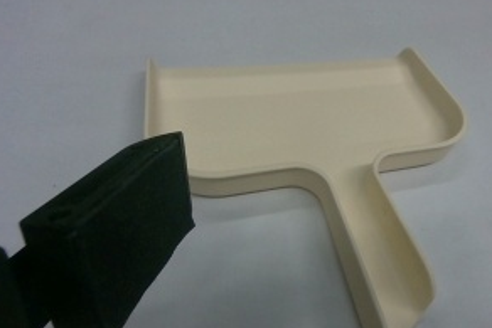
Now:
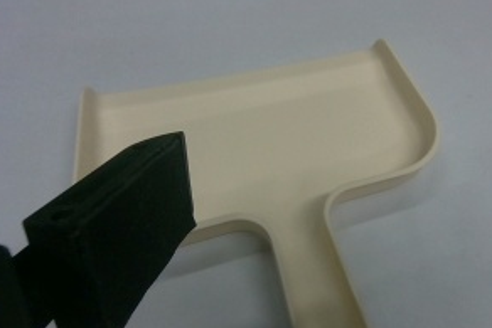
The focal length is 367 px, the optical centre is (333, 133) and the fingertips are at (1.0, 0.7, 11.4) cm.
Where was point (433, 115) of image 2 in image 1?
[460, 107]
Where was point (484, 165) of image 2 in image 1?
out of view
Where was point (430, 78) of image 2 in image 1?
[449, 85]
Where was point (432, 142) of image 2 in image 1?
[460, 127]
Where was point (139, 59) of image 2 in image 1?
[192, 45]
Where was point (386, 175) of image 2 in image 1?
[422, 146]
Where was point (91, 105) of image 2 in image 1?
[153, 74]
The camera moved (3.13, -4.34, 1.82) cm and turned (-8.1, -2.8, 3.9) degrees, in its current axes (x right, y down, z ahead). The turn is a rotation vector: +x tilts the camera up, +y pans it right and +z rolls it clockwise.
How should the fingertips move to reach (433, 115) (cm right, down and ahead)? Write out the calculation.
Same point in image 1: (460, 107)
Lens distortion: small
Corrected for the turn = (460, 107) rotated by (8.1, 2.8, -3.9) degrees = (480, 43)
Parallax in y = 43 - 115 = -72 px
Pixels from centre = 43 - 133 = -90 px
Depth = (focal length · move down - pixels from centre · move ahead) / parallax = (367 · (-4.34) - (-90) · 1.82) / (-72) = (-1592.78 - (-163.8)) / (-72) = -1428.98 / (-72) = 19.8 cm
Right of the camera = (x - centre x) · depth / focal length = (433 - 333) · 19.8 / 367 = 5.4 cm
Down from the camera = (y - centre y) · depth / focal length = (115 - 133) · 19.8 / 367 = -1.0 cm
From the fingertips = (right, down, depth) - fingertips = (5.4, -1.0, 19.8) - (1.0, 0.7, 11.4) = (4.4, -1.7, 8.4) cm
Between the fingers? no
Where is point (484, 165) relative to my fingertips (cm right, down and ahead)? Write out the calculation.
Same point in image 1: out of view, so can't triangulate
Estimated depth ≈ 20.1 cm
Right of the camera = (x - centre x) · depth / focal length = (484 - 333) · 20.1 / 367 = 8.3 cm
Down from the camera = (y - centre y) · depth / focal length = (165 - 133) · 20.1 / 367 = 1.8 cm
From the fingertips = (right, down, depth) - fingertips = (8.3, 1.8, 20.1) - (1.0, 0.7, 11.4) = (7.3, 1.1, 8.7) cm
Between the fingers? no
